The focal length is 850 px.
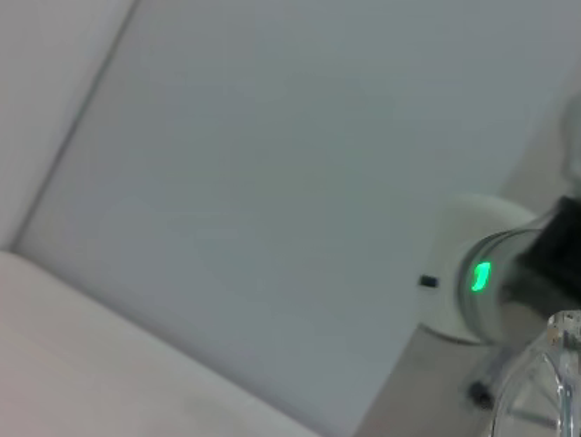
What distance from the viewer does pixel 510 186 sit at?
0.787 m

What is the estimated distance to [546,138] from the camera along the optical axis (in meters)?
0.774

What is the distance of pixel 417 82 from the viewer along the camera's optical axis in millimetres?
783

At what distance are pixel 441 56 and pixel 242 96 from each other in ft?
0.622

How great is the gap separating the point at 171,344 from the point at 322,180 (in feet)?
0.742

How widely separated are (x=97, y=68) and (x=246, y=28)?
147mm

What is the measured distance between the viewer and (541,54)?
0.761m

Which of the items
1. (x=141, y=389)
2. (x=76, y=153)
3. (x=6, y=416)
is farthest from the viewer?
(x=76, y=153)

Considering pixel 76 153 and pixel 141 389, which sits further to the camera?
pixel 76 153

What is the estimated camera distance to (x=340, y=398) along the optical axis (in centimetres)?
84.5

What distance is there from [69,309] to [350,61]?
13.86 inches

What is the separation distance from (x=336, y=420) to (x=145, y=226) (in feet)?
0.884

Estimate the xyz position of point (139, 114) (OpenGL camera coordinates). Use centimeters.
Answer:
(-14.5, 10.0, -83.3)

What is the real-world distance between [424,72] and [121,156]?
30.3 cm

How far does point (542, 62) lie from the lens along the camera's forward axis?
30.00 inches

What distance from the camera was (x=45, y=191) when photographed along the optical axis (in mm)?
864

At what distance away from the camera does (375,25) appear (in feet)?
2.556

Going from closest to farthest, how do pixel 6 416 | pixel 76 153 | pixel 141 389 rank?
pixel 6 416 → pixel 141 389 → pixel 76 153

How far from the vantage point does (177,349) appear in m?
0.863

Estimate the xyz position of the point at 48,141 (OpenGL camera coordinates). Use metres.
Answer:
(-0.226, 0.073, -0.819)

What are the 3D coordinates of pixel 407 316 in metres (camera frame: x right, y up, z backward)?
(0.113, -0.095, -0.822)

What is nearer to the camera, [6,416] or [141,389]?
[6,416]
